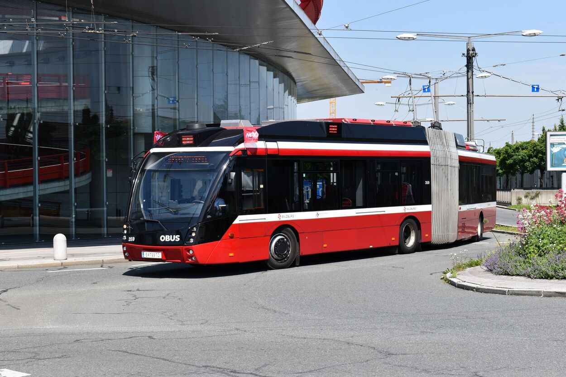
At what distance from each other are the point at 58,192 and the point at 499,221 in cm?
2313

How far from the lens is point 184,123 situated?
93.1ft

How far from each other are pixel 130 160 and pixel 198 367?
67.2 ft

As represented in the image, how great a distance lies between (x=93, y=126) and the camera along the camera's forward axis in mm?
25203

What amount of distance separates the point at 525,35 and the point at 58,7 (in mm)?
16067

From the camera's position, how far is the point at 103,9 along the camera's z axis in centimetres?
2505

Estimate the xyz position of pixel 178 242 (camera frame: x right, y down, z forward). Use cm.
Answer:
(-199, 102, 1330)

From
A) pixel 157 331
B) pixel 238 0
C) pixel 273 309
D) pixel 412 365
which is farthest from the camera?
pixel 238 0

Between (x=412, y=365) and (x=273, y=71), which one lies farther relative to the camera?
(x=273, y=71)

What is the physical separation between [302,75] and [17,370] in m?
35.0

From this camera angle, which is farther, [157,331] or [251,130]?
[251,130]

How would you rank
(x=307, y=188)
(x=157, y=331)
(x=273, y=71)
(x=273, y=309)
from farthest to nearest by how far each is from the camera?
(x=273, y=71) > (x=307, y=188) > (x=273, y=309) > (x=157, y=331)

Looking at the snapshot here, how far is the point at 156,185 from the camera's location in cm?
1380

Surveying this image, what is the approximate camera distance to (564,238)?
1280cm

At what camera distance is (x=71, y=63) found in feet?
79.9

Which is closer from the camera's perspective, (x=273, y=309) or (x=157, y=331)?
(x=157, y=331)

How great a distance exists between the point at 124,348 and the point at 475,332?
397 cm

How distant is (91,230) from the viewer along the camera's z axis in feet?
82.1

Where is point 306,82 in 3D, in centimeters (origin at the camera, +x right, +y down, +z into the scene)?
(142, -644, 4259)

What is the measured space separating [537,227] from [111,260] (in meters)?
10.3

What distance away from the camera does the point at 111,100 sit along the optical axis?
84.1 ft

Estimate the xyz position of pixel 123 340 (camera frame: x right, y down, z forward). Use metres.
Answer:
(-1.78, 1.69, 7.82)

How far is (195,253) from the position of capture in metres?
13.2
